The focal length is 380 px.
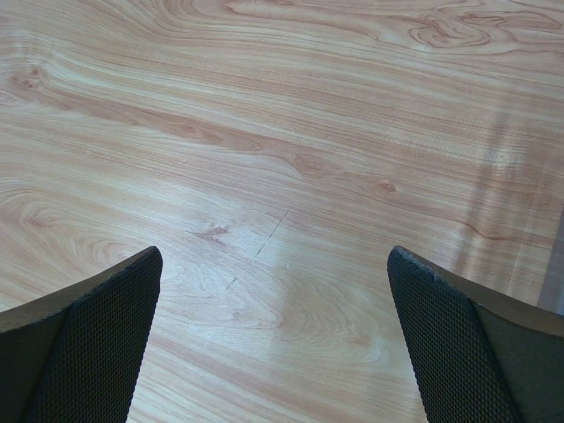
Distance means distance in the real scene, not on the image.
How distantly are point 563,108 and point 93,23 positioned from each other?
319 mm

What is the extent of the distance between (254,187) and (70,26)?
0.197m

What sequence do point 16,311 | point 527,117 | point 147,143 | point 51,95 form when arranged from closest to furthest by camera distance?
point 16,311
point 527,117
point 147,143
point 51,95

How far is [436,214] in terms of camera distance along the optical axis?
0.713 feet

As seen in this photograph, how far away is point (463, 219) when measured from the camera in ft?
0.702

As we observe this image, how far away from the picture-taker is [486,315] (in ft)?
0.271

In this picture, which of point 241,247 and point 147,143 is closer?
point 241,247

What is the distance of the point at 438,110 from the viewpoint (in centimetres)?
22.4

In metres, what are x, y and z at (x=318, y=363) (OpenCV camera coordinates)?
(0.021, 0.089, 0.220)

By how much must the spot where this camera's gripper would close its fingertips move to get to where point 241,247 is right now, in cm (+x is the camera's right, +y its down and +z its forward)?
(-2.3, 0.6, 8.8)

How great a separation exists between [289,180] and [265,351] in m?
0.104

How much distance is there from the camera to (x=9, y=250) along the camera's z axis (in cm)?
27.2

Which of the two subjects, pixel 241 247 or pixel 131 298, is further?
pixel 241 247

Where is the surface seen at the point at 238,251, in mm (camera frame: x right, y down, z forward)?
(-27, 25, 238)

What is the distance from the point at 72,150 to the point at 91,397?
8.79 inches

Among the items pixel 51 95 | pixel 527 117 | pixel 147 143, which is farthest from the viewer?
pixel 51 95

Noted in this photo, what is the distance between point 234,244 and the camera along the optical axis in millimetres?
239

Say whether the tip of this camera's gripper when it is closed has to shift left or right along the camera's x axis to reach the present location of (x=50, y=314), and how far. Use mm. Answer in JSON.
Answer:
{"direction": "left", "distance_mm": 50}

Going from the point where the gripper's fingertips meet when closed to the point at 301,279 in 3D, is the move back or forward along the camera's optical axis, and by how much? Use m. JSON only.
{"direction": "forward", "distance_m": 0.078}

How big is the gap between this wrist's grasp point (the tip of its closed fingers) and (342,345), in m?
0.099

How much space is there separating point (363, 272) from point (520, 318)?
0.143 meters

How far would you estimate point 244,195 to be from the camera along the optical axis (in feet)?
0.791

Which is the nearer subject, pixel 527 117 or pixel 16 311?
pixel 16 311

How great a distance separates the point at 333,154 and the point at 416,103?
0.058 meters

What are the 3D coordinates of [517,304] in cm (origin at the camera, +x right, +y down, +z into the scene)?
(5.7, 2.2, 9.2)

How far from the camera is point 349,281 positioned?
222 millimetres

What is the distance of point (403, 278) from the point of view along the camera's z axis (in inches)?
5.34
